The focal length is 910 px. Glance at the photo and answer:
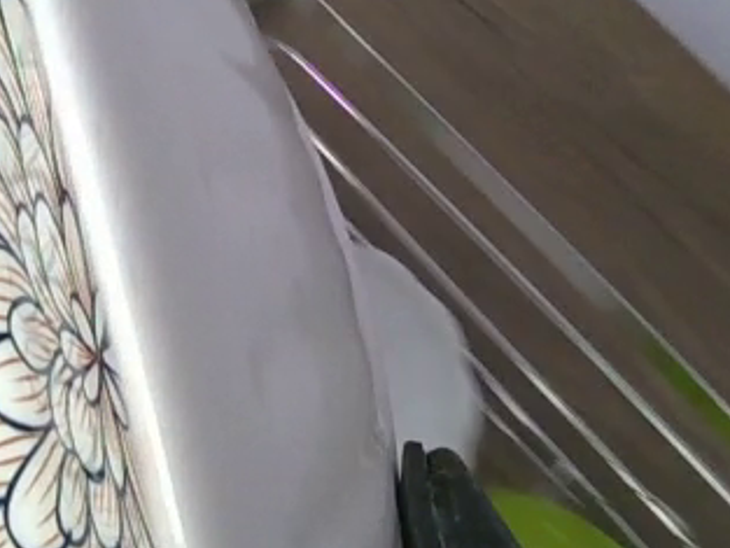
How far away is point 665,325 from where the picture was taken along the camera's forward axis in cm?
43.6

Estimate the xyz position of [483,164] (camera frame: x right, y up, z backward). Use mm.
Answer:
(58, 54, -444)

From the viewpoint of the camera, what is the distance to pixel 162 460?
55 millimetres

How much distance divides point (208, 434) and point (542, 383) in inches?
14.34

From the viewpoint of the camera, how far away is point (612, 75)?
1.580 ft

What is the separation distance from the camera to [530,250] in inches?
17.05

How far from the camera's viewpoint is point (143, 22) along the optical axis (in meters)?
0.067

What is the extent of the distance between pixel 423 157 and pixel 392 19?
0.265 ft

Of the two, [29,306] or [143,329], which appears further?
[29,306]

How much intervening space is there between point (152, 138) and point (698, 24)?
485mm

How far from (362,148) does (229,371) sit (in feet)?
1.230

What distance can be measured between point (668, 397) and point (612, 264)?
2.58 inches

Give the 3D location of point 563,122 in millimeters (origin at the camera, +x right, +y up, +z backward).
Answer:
(101, 78, -464)

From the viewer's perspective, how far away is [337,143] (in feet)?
1.412

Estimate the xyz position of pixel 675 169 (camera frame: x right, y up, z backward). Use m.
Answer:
(0.159, 0.055, -0.469)

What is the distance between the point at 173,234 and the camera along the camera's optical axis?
62 millimetres

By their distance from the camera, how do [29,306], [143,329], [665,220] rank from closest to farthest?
[143,329], [29,306], [665,220]

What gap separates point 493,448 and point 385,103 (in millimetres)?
170

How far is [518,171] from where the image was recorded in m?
0.448

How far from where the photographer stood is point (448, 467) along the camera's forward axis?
3.47 inches

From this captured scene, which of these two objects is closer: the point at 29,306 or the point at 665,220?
the point at 29,306

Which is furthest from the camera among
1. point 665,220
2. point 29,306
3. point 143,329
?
point 665,220
